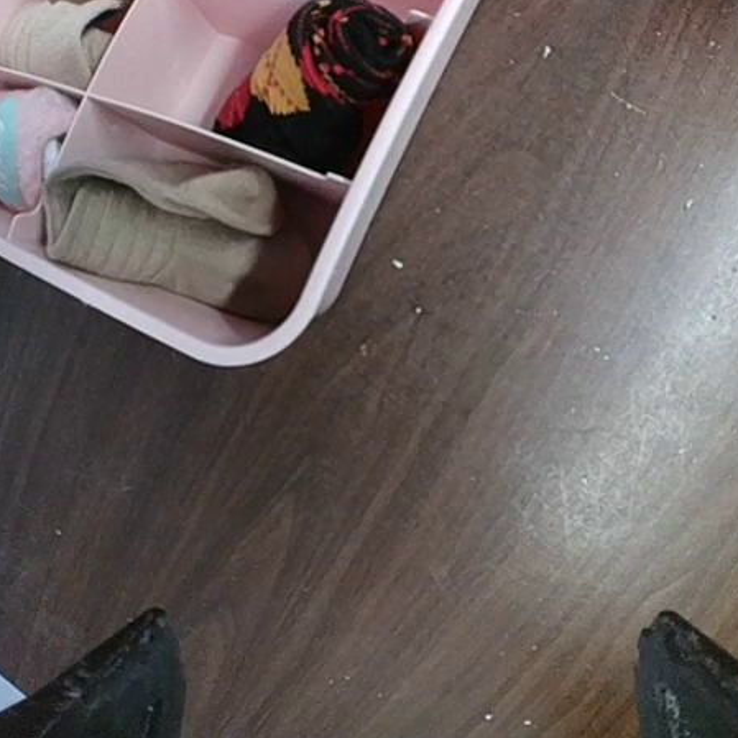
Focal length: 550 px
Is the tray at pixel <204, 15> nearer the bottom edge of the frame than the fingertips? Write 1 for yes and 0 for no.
0
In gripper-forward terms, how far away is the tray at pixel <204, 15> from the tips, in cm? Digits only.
18.2
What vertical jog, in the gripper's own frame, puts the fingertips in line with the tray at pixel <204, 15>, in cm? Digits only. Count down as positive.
-14.4
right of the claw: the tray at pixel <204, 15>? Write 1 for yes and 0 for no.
0
